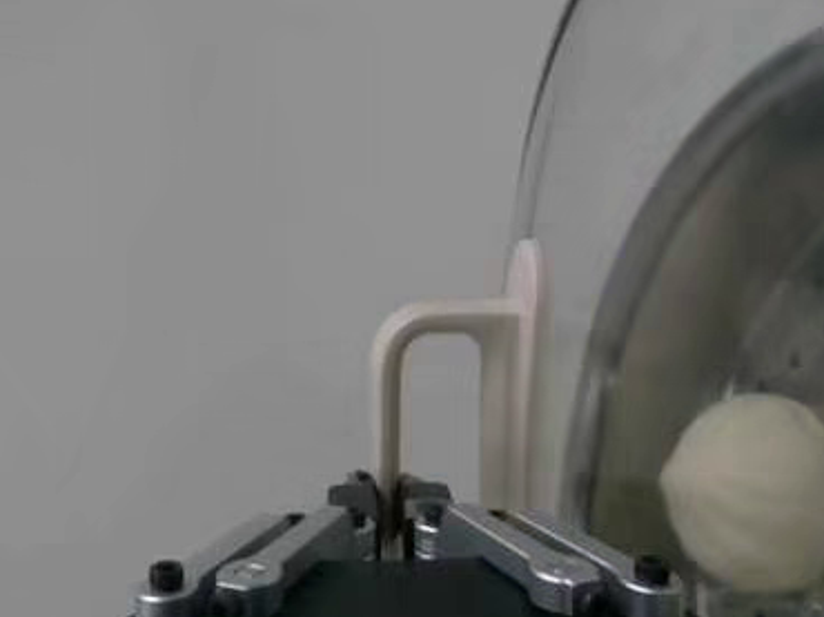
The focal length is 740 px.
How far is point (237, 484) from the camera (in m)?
0.523
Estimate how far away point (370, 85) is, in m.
0.503
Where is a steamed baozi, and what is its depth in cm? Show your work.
Location: (753, 491)
Edges: (752, 393), (752, 593)
Size in pixels = 593 - 393 = 200 px
True size ≈ 7.7 cm
Distance from the camera = focal length * true size / size in pixels = 740 * 7.7 / 200 = 28.5 cm
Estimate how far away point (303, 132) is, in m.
0.505
